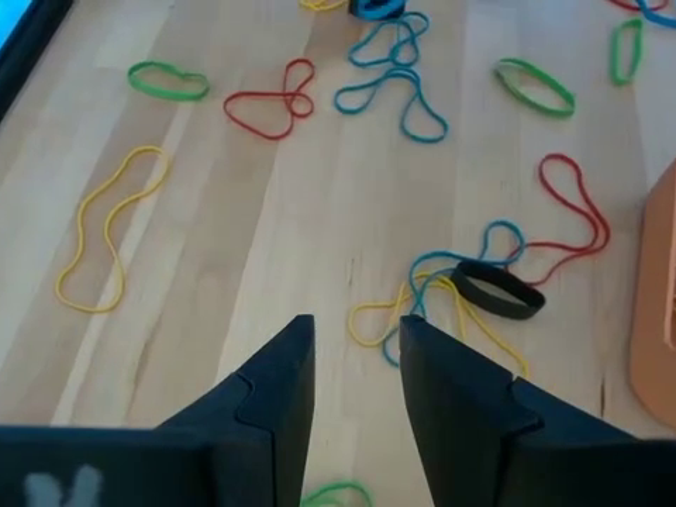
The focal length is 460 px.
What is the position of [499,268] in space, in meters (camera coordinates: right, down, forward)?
(0.106, 0.010, 0.310)

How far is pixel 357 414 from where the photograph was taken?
279 millimetres

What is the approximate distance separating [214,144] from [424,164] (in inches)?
6.61

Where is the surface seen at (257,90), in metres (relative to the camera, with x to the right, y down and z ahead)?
(-0.070, -0.140, 0.390)

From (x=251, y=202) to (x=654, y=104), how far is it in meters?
0.34

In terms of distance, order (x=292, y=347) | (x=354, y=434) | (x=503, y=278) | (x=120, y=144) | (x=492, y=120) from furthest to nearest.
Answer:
(x=492, y=120) > (x=120, y=144) > (x=503, y=278) > (x=354, y=434) > (x=292, y=347)

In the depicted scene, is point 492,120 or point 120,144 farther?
point 492,120

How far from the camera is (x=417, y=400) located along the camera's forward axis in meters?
0.09

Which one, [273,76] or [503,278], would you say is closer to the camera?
[503,278]

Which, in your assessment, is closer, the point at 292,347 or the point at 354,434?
the point at 292,347

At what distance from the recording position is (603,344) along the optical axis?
305mm

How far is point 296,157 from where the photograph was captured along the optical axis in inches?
14.20

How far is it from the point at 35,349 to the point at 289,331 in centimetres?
27.3

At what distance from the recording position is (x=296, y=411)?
74mm

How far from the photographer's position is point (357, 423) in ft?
0.91

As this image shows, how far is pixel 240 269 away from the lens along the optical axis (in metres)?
0.32

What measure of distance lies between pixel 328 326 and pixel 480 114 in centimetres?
22.1

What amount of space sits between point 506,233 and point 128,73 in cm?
34.4

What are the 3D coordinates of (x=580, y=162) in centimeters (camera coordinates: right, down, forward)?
(18.7, -7.0, 36.8)

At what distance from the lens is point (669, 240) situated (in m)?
0.29

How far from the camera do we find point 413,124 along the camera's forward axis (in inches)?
14.92

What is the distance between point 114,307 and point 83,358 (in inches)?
1.49

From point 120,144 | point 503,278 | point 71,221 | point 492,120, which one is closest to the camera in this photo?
point 503,278
